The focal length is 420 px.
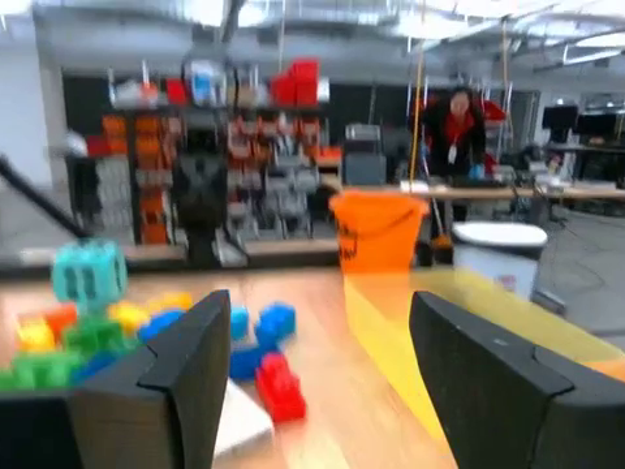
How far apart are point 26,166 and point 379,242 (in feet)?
15.894

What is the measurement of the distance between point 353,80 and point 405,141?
2365 mm

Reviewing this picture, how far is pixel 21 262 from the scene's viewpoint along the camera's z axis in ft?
2.210

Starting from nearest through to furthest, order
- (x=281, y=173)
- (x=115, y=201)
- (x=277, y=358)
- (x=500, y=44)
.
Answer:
(x=277, y=358), (x=281, y=173), (x=115, y=201), (x=500, y=44)

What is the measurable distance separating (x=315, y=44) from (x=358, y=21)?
0.551 meters

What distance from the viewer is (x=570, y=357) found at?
42.9cm

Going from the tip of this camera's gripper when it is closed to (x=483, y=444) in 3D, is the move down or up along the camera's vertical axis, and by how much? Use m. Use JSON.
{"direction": "down", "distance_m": 0.018}

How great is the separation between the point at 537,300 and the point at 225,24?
4.043 m

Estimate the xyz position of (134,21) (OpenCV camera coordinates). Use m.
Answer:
(-1.890, -2.262, 4.329)

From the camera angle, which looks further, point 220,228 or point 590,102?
point 590,102

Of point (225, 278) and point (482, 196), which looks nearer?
point (225, 278)

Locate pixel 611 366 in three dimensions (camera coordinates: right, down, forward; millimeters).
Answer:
(248, 110, 363)

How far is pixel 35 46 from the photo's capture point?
13.462ft

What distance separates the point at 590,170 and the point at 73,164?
5485 millimetres

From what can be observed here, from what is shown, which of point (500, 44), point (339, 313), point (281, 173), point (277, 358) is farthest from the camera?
point (500, 44)

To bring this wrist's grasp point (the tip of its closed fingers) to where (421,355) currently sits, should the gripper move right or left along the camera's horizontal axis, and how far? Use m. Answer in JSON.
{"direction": "right", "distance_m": 0.022}

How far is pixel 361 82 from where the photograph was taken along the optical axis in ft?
16.016

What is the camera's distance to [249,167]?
2.280 meters

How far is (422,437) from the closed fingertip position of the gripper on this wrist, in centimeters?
30.9

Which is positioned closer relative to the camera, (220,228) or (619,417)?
(619,417)

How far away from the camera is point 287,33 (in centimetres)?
468.8

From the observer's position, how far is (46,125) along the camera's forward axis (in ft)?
13.882

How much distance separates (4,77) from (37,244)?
7.368ft

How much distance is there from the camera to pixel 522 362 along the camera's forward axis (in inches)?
2.75

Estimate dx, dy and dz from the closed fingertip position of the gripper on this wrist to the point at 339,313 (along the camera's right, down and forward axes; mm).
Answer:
(33, 91, 483)

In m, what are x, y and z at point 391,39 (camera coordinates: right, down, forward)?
(0.891, -2.226, 4.868)

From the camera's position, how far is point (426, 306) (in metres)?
0.098
